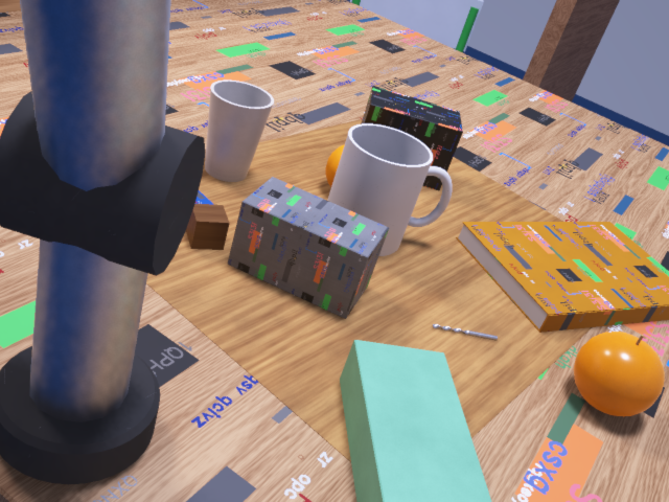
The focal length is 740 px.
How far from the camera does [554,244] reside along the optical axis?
33.39 inches

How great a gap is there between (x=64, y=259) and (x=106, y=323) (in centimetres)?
4.6

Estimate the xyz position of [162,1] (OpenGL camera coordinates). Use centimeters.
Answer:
(-6.9, 10.0, -29.6)

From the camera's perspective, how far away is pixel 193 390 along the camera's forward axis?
0.541 metres

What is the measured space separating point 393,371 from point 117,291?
23.0 cm

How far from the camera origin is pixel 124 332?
425 millimetres

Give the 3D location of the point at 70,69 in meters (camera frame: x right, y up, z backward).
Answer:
(-0.106, 0.073, -0.299)

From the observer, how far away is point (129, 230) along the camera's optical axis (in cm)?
35.7

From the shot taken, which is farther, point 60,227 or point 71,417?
point 71,417

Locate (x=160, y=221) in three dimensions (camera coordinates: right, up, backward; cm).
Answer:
(-8.4, 1.4, -35.6)

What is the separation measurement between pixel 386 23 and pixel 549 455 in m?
1.143

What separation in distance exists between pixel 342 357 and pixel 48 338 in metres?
0.265

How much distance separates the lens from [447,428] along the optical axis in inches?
20.30

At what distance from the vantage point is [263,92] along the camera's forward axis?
800mm

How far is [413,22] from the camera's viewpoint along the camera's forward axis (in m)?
2.475

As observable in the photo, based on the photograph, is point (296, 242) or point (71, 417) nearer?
point (71, 417)

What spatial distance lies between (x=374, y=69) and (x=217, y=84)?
536 millimetres

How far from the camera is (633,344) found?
24.70 inches

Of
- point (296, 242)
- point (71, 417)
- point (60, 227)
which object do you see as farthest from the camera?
point (296, 242)

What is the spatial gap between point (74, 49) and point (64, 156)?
0.064m

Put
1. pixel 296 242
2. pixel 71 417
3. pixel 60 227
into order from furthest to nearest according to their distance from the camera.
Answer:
1. pixel 296 242
2. pixel 71 417
3. pixel 60 227

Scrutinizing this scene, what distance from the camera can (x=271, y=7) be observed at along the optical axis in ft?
4.607
